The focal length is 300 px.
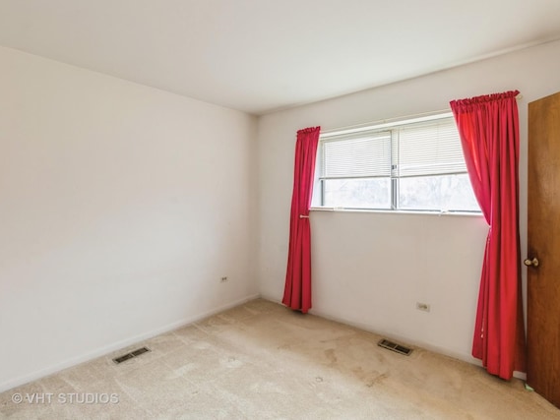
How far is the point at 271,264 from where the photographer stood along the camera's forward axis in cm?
396

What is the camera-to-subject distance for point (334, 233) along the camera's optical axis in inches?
129

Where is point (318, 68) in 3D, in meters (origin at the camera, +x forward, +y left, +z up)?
(2.50, -0.32, 1.18)

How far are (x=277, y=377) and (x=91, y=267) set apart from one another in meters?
1.80

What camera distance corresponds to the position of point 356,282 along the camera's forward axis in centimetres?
310

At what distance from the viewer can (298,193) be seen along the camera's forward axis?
350 centimetres

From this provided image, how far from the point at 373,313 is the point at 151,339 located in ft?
7.16

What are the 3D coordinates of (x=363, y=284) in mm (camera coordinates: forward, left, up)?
(3042, -858, -763)

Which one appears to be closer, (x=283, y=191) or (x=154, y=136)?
(x=154, y=136)

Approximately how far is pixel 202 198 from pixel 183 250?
61 centimetres

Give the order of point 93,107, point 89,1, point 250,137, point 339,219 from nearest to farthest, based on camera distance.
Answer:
1. point 89,1
2. point 93,107
3. point 339,219
4. point 250,137

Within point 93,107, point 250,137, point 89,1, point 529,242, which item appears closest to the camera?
point 89,1

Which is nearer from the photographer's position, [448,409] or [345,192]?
[448,409]

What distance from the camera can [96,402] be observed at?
2064 mm

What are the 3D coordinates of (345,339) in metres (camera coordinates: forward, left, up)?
(2.86, -0.63, -1.24)

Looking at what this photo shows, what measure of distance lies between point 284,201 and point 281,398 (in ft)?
7.29

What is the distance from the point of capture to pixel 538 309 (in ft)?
6.40

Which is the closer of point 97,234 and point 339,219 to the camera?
point 97,234

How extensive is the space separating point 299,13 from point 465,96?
1541 millimetres

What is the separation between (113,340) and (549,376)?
3.36 metres

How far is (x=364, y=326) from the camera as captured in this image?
3.04 metres

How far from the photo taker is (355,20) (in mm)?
1810

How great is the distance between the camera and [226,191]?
3.71m
